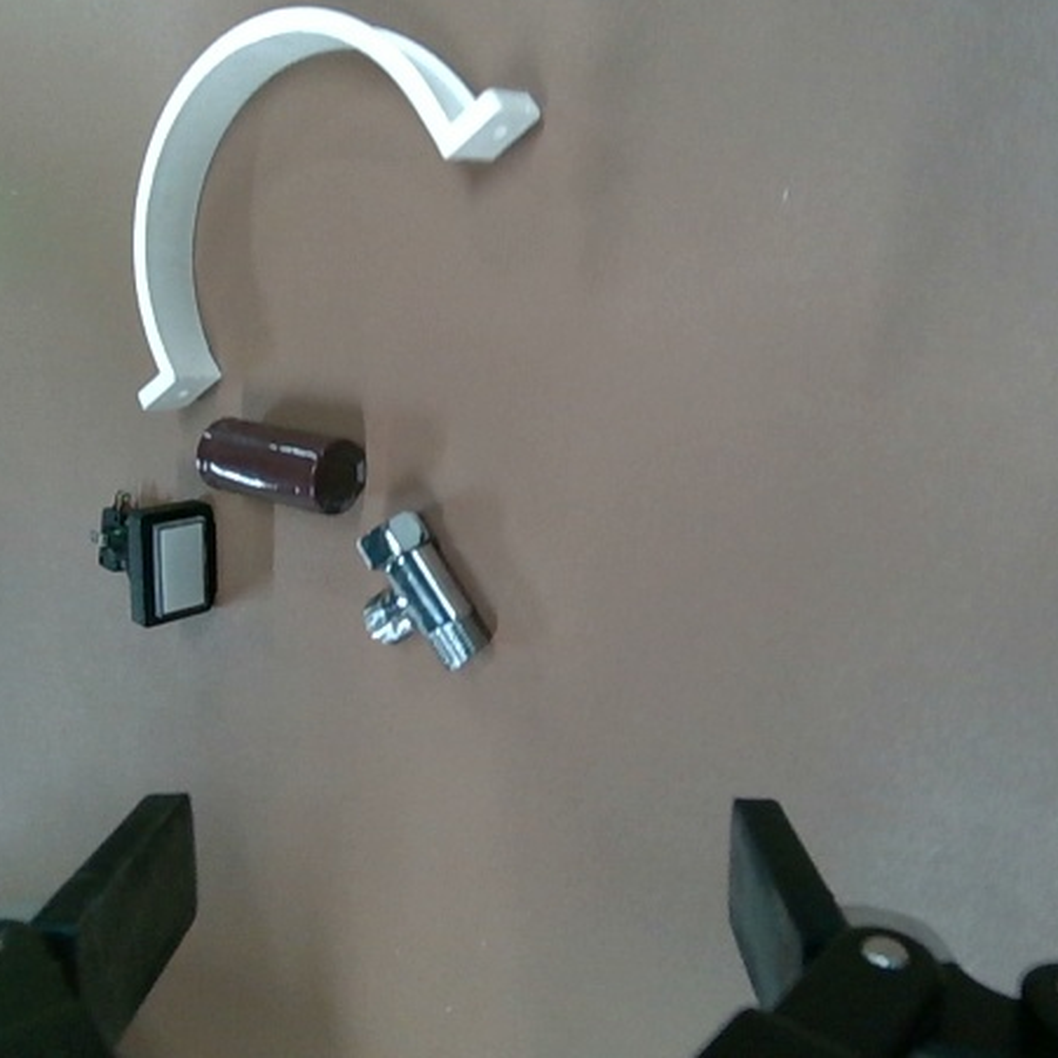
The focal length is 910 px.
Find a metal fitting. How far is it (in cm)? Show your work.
Position in the image: (425, 601)
Opposite edges: (370, 533), (451, 670)
Span in the image = √((451 - 370)² + (670 - 533)²) = 159 px
Physical span ≈ 5.8 cm
Depth = focal length · physical span / span in the image = 910 · 5.8 / 159 = 33.2 cm
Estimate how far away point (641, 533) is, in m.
0.299
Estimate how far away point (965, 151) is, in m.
0.235
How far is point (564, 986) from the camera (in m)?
0.349
